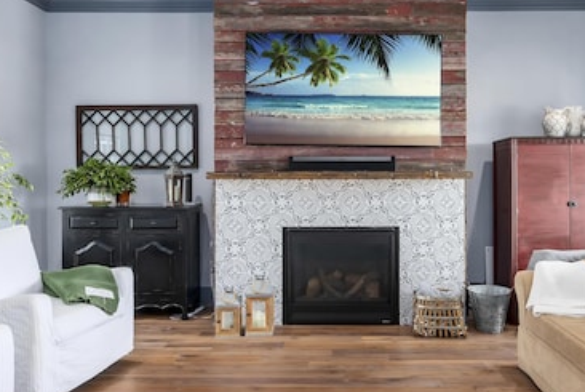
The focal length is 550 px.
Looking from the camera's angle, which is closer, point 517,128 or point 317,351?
point 317,351

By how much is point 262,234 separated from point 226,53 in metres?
1.49

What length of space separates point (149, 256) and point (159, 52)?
1.83 meters

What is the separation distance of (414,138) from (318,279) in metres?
1.36

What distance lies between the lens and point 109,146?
5083 mm

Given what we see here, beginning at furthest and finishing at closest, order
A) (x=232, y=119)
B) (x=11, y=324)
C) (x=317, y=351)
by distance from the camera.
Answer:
(x=232, y=119) → (x=317, y=351) → (x=11, y=324)

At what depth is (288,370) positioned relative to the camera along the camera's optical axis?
11.2ft

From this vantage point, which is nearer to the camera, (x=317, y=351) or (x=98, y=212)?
(x=317, y=351)

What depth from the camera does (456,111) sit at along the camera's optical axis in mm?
4333

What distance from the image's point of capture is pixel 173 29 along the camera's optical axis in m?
5.00

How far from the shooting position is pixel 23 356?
2812mm

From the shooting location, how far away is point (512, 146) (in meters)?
4.19

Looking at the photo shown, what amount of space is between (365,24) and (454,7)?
733 mm

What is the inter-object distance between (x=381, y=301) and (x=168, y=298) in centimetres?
174

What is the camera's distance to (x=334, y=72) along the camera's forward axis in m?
4.36

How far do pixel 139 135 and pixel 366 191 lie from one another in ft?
7.04

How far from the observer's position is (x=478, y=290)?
4.21 meters

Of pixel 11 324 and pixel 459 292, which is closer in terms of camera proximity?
pixel 11 324

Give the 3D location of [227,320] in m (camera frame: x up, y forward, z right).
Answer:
(-0.92, 4.19, -0.47)

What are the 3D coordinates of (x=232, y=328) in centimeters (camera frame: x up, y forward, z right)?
(-98, 420, -44)

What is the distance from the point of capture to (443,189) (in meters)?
4.26

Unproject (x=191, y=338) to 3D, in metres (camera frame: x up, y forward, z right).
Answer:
(-1.03, 4.14, -0.73)

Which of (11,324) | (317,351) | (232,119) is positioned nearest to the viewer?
(11,324)
